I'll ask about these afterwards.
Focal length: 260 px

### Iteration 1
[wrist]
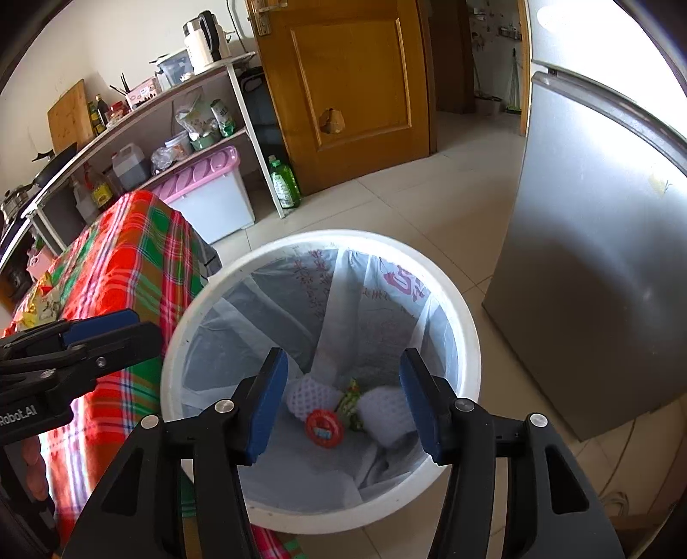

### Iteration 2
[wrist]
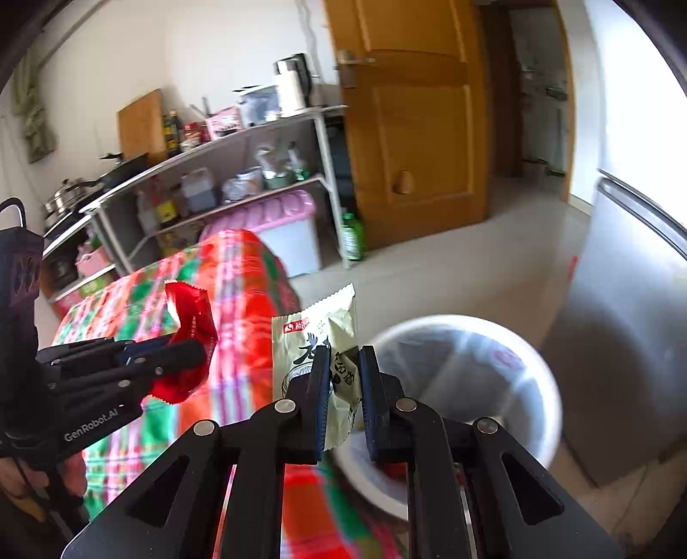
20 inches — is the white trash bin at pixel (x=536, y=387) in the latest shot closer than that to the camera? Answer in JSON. {"result": true}
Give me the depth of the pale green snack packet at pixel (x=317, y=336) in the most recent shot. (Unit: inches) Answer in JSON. {"result_in": 5.3}
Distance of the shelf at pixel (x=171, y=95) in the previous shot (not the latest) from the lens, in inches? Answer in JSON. {"result_in": 23.8}
